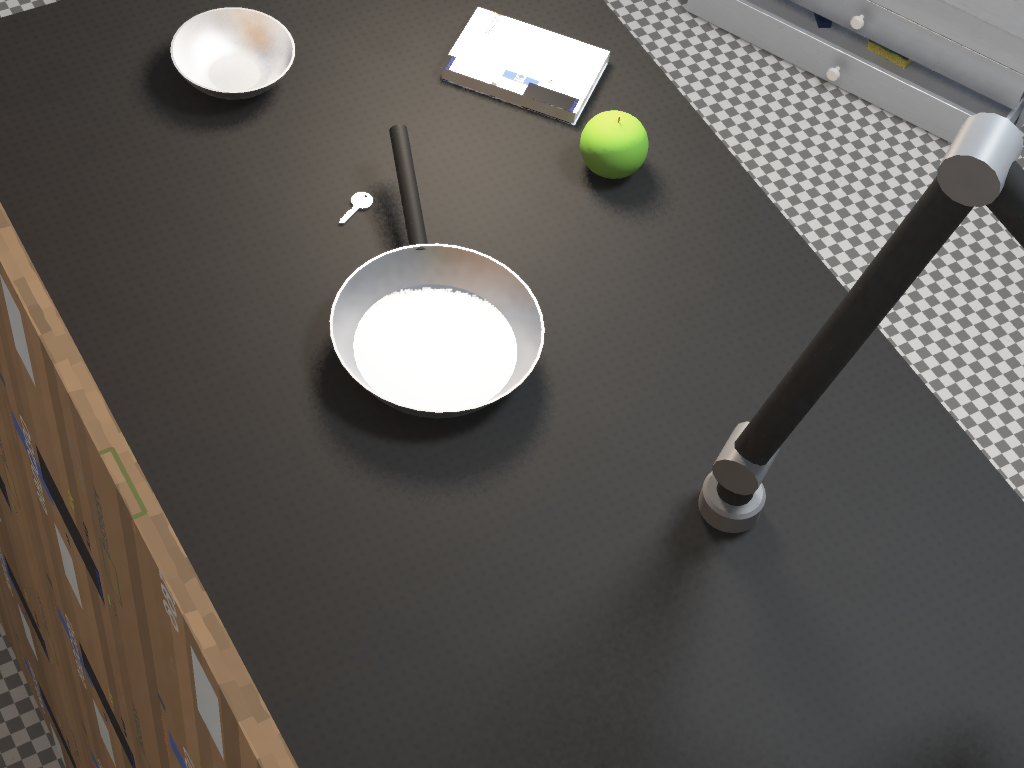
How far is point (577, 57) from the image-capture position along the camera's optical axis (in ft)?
7.540

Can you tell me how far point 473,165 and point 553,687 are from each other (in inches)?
28.13

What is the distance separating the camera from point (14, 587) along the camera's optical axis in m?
2.278

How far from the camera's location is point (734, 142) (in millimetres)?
3563

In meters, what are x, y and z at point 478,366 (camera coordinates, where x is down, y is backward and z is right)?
(-0.020, -2.008, -0.038)

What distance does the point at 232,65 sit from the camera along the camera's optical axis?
2.258 metres

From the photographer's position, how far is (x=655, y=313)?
2.083 meters

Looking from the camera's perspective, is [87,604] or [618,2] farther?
[618,2]

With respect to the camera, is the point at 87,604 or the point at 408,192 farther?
the point at 408,192

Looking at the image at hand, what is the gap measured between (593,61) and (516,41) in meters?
0.104

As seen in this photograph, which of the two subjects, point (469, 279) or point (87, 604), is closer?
point (87, 604)

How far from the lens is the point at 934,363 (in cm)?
326.8

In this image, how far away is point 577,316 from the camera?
2069 millimetres

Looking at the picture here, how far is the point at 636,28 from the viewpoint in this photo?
3.738 m

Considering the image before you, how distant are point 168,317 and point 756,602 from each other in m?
0.729

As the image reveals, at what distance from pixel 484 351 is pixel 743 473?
0.357 meters

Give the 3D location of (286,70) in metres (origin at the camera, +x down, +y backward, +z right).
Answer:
(-0.388, -2.202, -0.279)
